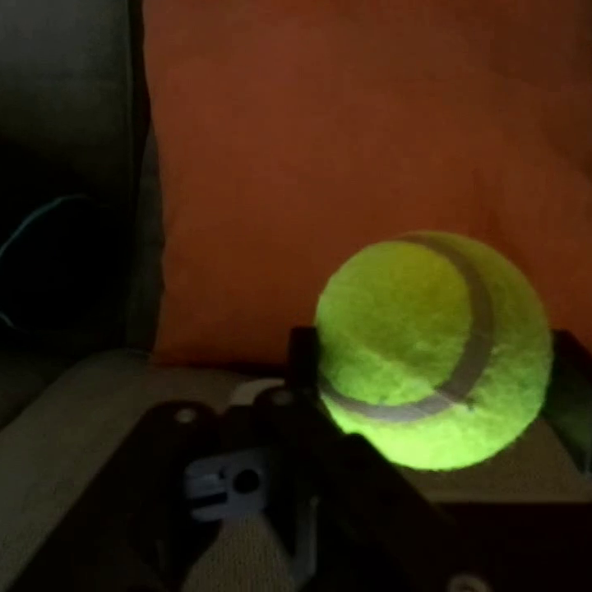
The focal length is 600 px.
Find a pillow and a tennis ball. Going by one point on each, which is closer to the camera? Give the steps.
Pillow: pixel (376, 165), depth ≈ 42.1 cm
Tennis ball: pixel (426, 329), depth ≈ 14.6 cm
Depths: 14.6 < 42.1
Answer: tennis ball
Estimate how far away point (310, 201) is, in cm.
44.5
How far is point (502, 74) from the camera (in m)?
0.40
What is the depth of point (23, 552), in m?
0.35
